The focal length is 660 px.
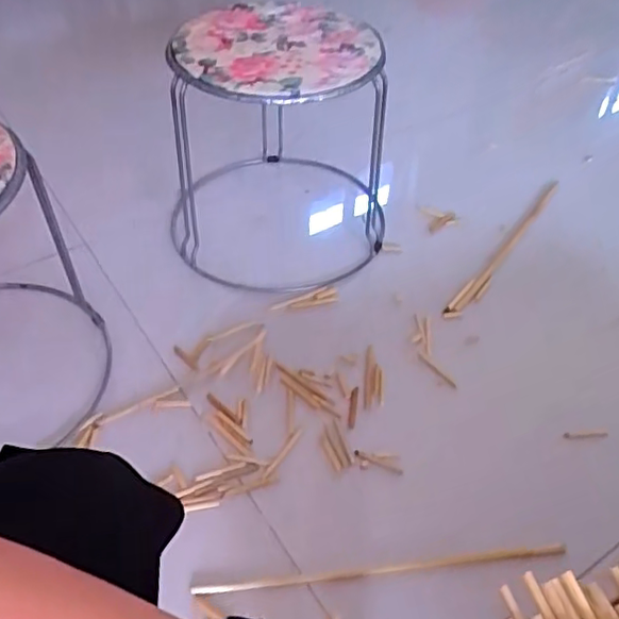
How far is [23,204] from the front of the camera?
0.97 m

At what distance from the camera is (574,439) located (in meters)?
0.83

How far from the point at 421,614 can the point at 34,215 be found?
0.76m

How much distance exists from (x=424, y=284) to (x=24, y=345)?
63.2 centimetres

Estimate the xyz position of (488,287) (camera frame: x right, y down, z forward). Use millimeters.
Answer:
(281, -34, 1019)

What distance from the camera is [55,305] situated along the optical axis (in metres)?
1.00

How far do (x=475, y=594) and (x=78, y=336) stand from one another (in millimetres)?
682

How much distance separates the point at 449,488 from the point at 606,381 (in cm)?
28.7

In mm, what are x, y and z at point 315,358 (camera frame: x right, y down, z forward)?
(9, 72, 959)

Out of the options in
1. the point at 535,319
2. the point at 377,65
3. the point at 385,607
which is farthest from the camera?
the point at 535,319

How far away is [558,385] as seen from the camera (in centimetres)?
88.8

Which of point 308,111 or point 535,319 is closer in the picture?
point 535,319

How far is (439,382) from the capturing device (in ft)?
2.94

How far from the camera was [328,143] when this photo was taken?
1.29 metres

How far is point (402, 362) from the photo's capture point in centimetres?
91.3

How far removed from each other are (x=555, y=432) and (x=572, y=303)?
0.25m

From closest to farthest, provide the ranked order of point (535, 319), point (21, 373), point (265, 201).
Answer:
point (535, 319)
point (21, 373)
point (265, 201)

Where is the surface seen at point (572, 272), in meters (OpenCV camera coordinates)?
(0.425, -0.059, 1.046)

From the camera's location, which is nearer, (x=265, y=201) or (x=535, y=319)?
(x=535, y=319)

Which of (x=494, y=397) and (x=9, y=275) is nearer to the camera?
(x=494, y=397)

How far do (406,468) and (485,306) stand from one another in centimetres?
31.7

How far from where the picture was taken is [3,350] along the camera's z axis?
3.457ft

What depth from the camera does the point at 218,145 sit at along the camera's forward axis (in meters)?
1.20
